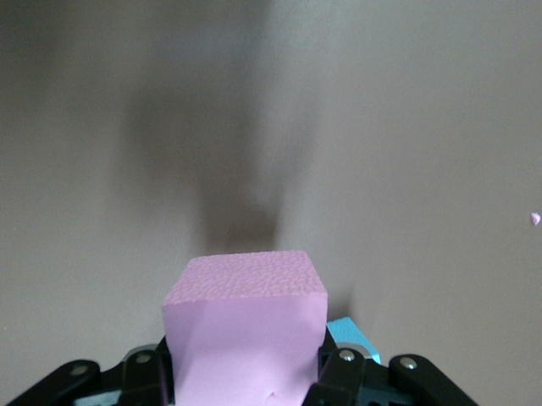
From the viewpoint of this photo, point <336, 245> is 27cm away.
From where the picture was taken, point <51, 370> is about 25cm away.
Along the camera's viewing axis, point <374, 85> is 26cm out.
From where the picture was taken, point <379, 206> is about 27cm away.
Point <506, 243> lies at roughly 29cm from the camera.
